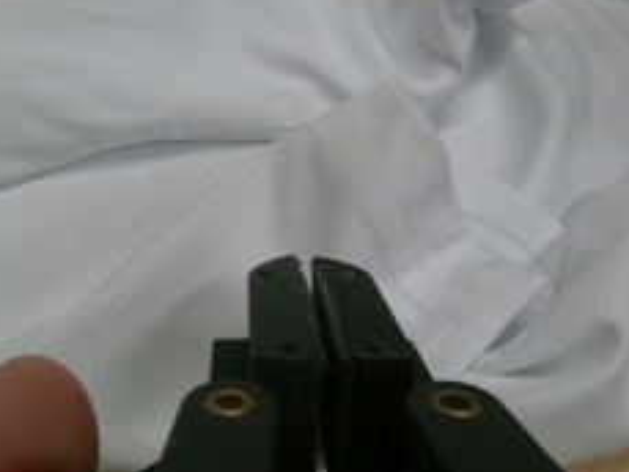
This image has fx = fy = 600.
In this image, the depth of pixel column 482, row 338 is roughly 107 mm.
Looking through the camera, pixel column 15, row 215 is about 109 mm away.
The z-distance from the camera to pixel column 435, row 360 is 103 mm.
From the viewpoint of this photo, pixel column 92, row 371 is 90 mm away.
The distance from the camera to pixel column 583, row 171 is 169 mm.
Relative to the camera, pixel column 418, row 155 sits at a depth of 128 mm.
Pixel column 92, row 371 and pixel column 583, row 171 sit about 138 mm from each other.
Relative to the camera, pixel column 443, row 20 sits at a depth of 166 mm.
